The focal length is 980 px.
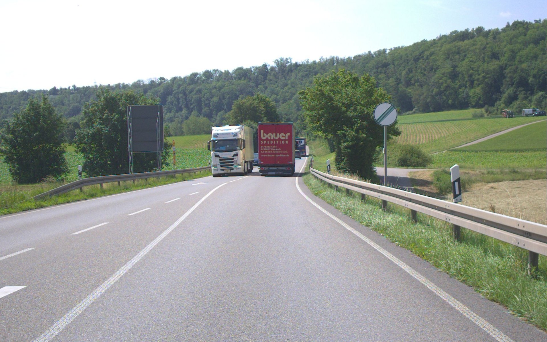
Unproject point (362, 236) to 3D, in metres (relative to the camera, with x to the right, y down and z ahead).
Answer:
(1.65, 1.24, 17.71)

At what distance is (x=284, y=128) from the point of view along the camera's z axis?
7078 cm

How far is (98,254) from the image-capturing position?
48.1 feet

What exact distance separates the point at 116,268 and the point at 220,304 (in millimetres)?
3588

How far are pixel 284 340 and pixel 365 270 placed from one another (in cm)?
490

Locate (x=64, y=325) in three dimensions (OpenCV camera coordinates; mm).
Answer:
(-1840, 1397, 8669)

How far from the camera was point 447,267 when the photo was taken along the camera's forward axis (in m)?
12.7

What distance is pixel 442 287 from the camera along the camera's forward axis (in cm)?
1107

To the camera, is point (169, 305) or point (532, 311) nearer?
point (532, 311)

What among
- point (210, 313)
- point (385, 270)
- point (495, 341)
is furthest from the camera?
point (385, 270)

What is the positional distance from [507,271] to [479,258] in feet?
4.33

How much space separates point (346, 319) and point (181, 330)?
1577 millimetres

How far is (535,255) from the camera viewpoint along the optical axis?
10.6 metres

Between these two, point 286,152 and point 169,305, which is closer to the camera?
point 169,305

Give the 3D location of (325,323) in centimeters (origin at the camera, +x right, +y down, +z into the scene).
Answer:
(48, 138, 868)

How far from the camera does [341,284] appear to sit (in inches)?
444

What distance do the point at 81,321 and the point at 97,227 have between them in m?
11.8

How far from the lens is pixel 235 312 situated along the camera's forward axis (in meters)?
9.31

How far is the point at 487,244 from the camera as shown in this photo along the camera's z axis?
532 inches

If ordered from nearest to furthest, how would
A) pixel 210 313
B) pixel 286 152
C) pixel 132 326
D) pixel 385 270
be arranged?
pixel 132 326 < pixel 210 313 < pixel 385 270 < pixel 286 152

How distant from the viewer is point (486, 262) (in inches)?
469

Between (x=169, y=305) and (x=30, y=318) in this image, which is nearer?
(x=30, y=318)

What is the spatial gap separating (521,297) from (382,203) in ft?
50.4
